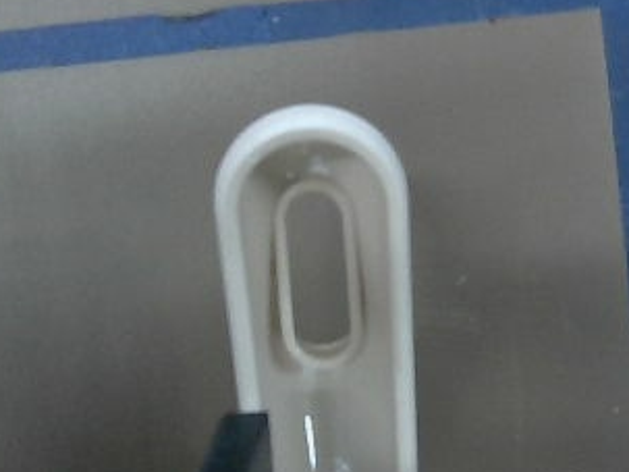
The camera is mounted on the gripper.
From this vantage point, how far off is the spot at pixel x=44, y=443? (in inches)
9.9 inches
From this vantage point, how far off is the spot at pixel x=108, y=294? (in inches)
9.8 inches
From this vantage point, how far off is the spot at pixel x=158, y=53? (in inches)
9.7 inches
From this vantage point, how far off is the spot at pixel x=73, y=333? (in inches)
9.8 inches
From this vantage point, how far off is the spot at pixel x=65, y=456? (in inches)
9.9 inches
